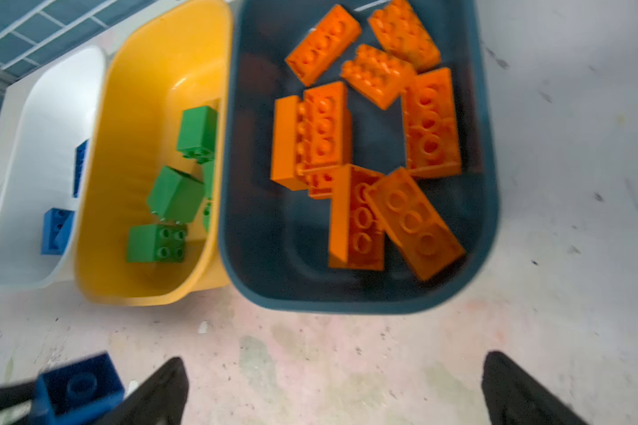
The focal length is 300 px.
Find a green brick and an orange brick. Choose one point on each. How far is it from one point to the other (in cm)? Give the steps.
Green brick: pixel (174, 201), depth ~ 27.4 cm
Orange brick: pixel (334, 34), depth ~ 26.1 cm
Offset in the image plane ~ 19.9 cm
Depth offset = 27.4 - 26.1 = 1.3 cm
Total distance = sqrt(offset in the image plane**2 + depth offset**2) = sqrt(19.9**2 + 1.3**2) = 19.9 cm
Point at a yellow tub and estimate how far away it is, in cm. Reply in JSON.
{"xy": [168, 75], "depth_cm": 33.6}
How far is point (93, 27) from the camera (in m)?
0.52
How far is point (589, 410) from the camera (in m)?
0.15
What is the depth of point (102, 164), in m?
0.29
